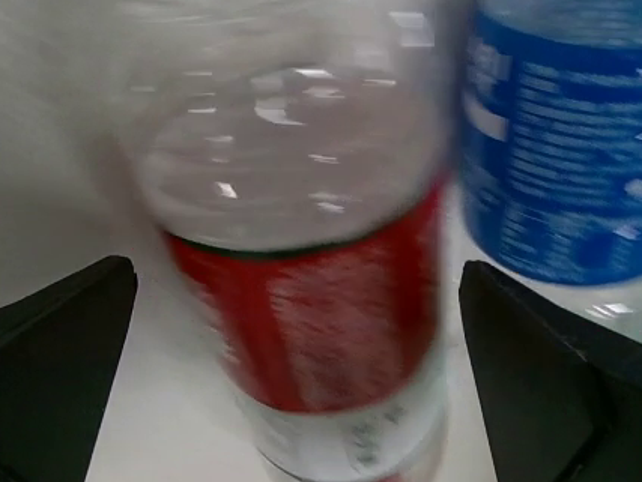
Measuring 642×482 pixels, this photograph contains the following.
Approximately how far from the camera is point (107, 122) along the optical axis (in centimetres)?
13.4

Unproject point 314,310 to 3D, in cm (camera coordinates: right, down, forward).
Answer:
(-0.1, 1.4, 12.0)

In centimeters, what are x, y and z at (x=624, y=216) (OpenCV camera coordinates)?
(7.3, -0.6, 14.2)

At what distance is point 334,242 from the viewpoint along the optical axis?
0.114m

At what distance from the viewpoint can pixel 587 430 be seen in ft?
0.266

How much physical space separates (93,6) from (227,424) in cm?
15.8

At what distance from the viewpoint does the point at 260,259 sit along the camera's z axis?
11.4 cm

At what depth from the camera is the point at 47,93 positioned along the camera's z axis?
12.4 cm

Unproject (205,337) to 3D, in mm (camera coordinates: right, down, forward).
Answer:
(-37, 31, 191)

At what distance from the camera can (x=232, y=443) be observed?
233 mm

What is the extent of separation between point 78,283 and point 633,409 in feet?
0.341

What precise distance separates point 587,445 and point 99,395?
9.9 cm

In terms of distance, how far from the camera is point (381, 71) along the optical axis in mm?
157

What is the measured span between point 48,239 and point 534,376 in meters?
0.115

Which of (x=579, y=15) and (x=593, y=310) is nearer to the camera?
(x=579, y=15)

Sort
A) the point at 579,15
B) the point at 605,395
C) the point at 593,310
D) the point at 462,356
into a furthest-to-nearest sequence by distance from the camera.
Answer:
1. the point at 462,356
2. the point at 593,310
3. the point at 579,15
4. the point at 605,395

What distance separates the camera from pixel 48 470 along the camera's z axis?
0.355 ft

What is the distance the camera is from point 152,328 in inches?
7.03

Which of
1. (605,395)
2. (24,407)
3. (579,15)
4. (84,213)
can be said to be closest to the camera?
(605,395)

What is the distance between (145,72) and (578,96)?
0.096 m

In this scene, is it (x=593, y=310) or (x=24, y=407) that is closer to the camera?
(x=24, y=407)

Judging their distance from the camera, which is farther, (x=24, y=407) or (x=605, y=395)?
(x=24, y=407)

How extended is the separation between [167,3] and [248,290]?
0.064 metres
